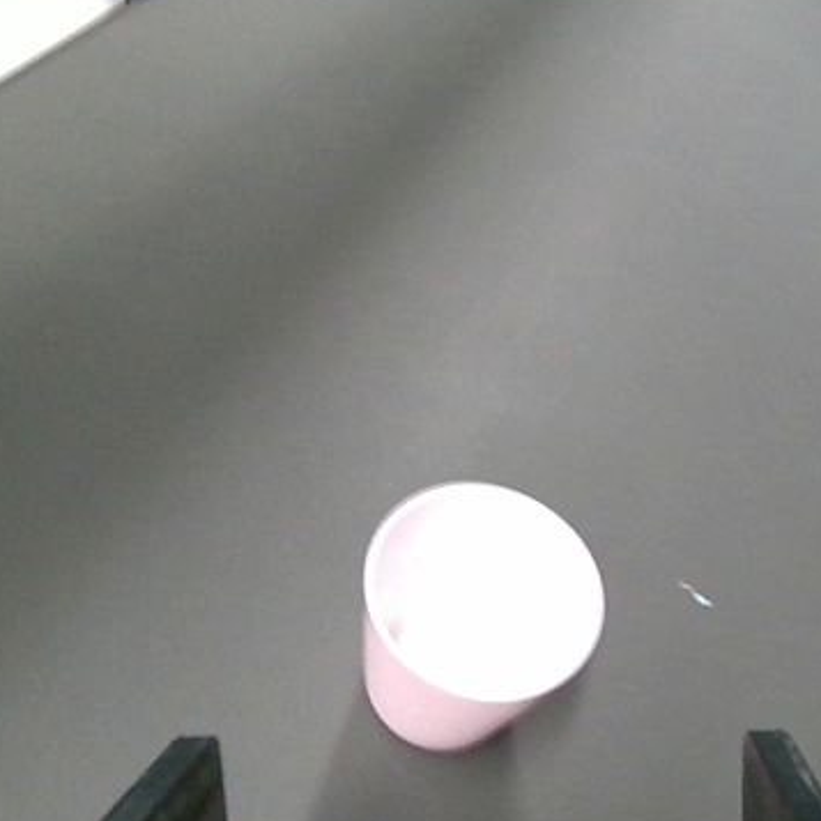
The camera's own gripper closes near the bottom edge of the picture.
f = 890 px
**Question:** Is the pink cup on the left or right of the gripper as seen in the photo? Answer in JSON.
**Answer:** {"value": "left"}

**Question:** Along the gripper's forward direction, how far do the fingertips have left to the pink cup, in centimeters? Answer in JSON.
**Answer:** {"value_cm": 15}

